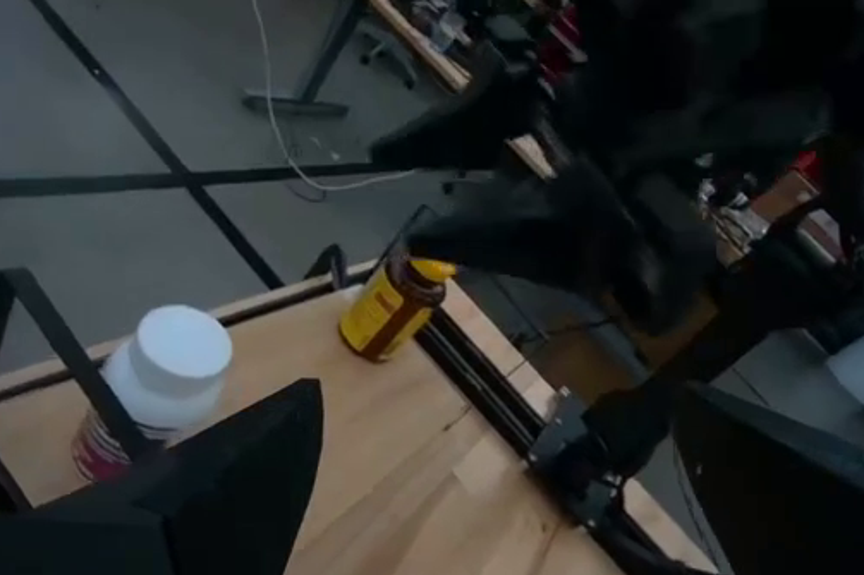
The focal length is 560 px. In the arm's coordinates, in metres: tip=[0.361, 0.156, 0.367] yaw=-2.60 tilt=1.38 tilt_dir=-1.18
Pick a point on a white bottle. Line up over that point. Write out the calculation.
White bottle: at (165, 368)
Where the gripper would land: below the picture
Error right in the picture ≈ -0.067 m
Error up in the picture ≈ 0.147 m
Picture right, in the arm's axes = (cos(yaw), sin(yaw)) = (cos(-2.60), sin(-2.60)) = (-0.857, -0.516)
Picture up, in the arm's axes = (-sin(yaw), cos(yaw)) = (0.516, -0.857)
Move = error right × picture right + error up × picture up = -0.067 × (-0.857, -0.516) + 0.147 × (0.516, -0.857) = (0.133, -0.091) m
Goal = tip + move = (0.361, 0.156) + (0.133, -0.091) = (0.494, 0.065) m
Length of the move = √(0.133² + (-0.091)²) = 0.161 m
Lined up before moving (within 0.02 m)? 0.161 ≥ 0.02, so no
